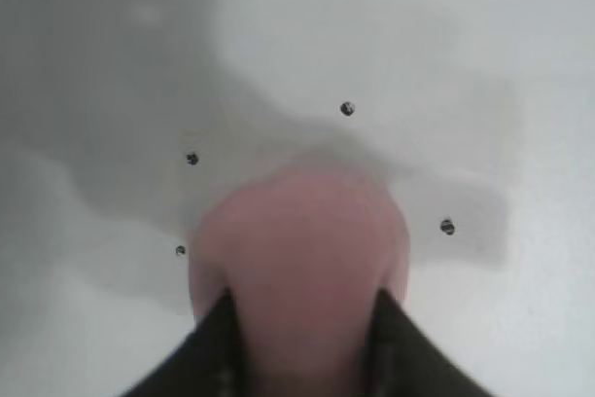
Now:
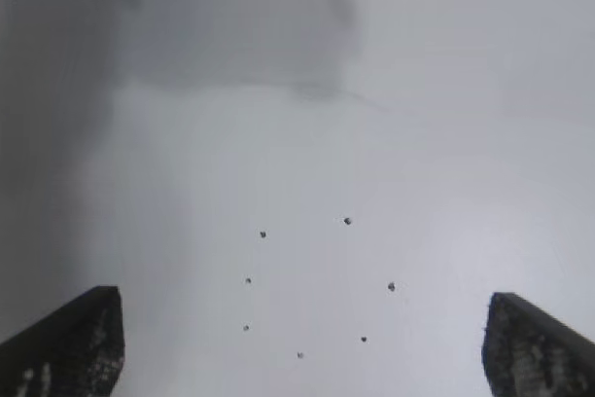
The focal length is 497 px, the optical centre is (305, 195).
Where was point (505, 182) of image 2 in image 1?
out of view
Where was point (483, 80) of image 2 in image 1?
out of view
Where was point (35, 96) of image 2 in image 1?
out of view
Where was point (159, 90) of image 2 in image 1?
out of view
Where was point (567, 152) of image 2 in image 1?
out of view
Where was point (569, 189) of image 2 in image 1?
out of view
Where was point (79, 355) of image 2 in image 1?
on the gripper
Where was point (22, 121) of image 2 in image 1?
out of view
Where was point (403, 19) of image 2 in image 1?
out of view
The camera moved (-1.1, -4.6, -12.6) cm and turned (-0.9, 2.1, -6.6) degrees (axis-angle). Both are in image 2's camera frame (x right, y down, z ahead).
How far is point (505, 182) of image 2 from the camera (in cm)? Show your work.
In image 1: out of view, so can't triangulate
Depth ≈ 25.8 cm
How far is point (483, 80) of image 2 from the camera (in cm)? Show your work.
In image 1: out of view, so can't triangulate
Depth ≈ 25.0 cm
